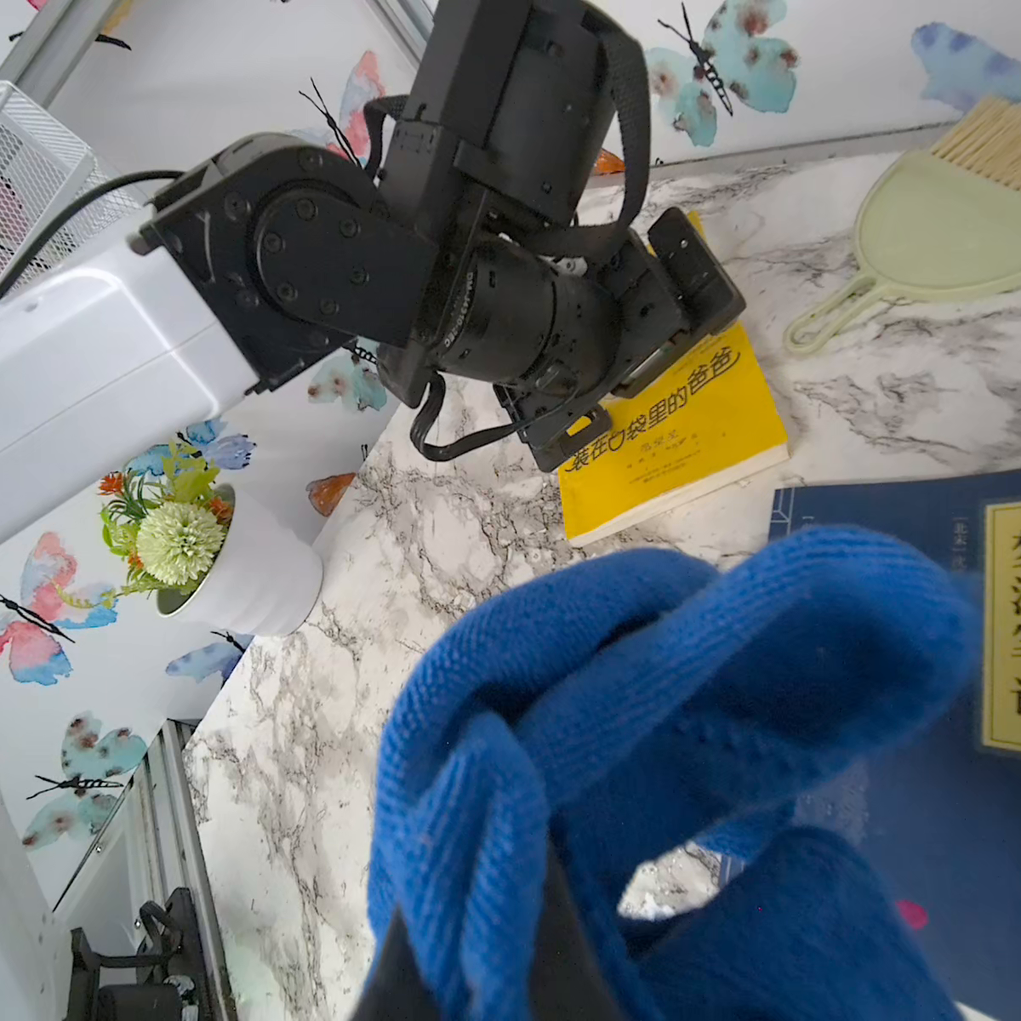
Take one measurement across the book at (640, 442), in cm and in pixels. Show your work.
Physical size ≈ 14.0 cm
Edge pixels: (558, 478), (768, 388)
Size in pixels = √((768 − 558)² + (478 − 388)²) = 228 px
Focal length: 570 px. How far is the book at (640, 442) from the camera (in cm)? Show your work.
Depth = focal length × physical size ÷ size in pixels = 570 × 14.0 ÷ 228 = 35.0 cm
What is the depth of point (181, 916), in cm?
48.3
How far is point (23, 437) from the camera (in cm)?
16.8
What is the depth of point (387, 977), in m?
0.062
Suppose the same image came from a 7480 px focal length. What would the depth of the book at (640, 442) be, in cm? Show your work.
Depth = focal length × physical size ÷ size in pixels = 7480 × 14.0 ÷ 228 = 459.3 cm
